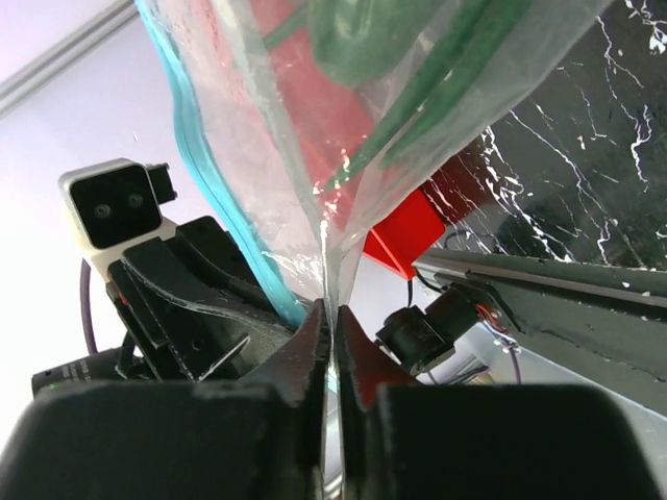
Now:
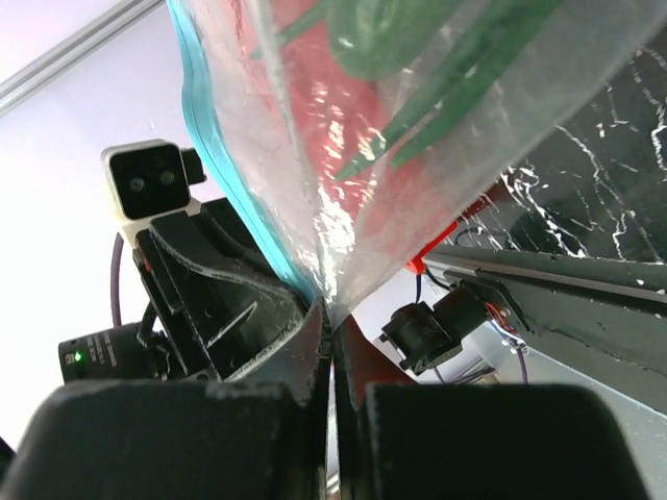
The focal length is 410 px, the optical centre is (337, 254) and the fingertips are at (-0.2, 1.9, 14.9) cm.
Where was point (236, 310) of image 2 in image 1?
[226, 343]
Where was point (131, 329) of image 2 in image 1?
[110, 355]
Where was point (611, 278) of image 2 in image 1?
[597, 281]
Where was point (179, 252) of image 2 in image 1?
[159, 286]
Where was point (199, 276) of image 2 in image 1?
[183, 310]
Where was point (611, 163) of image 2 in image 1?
[592, 173]
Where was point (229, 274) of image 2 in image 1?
[217, 309]
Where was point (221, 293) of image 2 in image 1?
[208, 325]
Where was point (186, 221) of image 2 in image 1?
[161, 249]
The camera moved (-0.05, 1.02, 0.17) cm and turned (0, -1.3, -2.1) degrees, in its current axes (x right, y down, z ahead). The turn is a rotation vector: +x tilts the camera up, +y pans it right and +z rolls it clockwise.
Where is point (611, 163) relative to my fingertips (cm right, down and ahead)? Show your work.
In image 1: (592, 173)
Lens distortion: small
Without the rotation = (592, 173) rotated by (0, 1.3, 2.1) degrees = (608, 182)
Parallax in y = 182 - 163 = 19 px
Pixels from centre = 182 - 254 = -72 px
Depth = (focal length × move down - pixels from centre × move ahead) / parallax = (410 × 1.02 - (-72) × 0.17) / 19 = (418.2 - (-12.24)) / 19 = 430.44 / 19 = 22.7 cm
Right of the camera ≈ 15.4 cm
Down from the camera ≈ -5.1 cm
Offset = (right, down, depth) - fingertips = (15.4, -5.1, 22.7) - (-0.2, 1.9, 14.9) = (15.6, -7.0, 7.8) cm
Between the fingers? no
